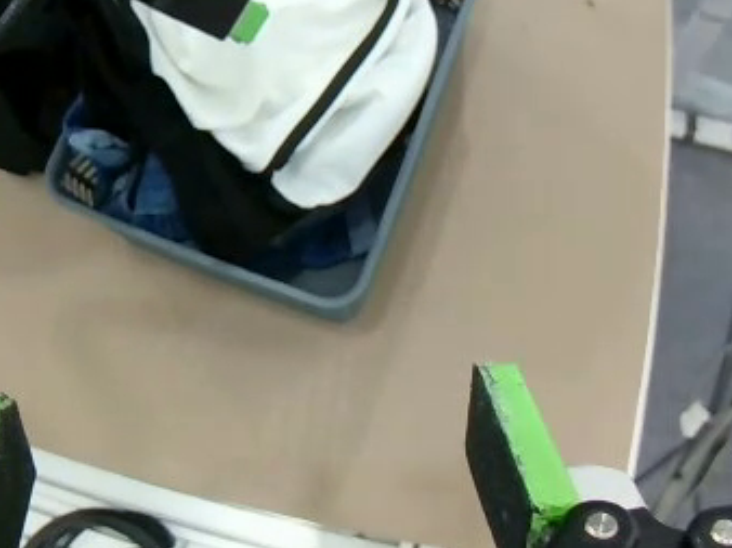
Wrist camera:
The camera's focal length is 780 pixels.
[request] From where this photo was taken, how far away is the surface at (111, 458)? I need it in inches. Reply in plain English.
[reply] Looking through the camera, the surface at (111, 458) is about 22.2 in away.
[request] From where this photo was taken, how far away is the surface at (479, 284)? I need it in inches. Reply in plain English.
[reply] Looking through the camera, the surface at (479, 284) is about 23.1 in away.
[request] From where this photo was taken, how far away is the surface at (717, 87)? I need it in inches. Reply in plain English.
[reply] Looking through the camera, the surface at (717, 87) is about 58.2 in away.
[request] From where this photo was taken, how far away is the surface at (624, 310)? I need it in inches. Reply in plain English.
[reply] Looking through the camera, the surface at (624, 310) is about 22.9 in away.
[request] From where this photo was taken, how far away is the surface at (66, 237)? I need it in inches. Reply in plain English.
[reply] Looking through the camera, the surface at (66, 237) is about 23.7 in away.
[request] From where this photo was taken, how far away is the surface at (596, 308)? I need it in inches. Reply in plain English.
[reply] Looking through the camera, the surface at (596, 308) is about 22.9 in away.
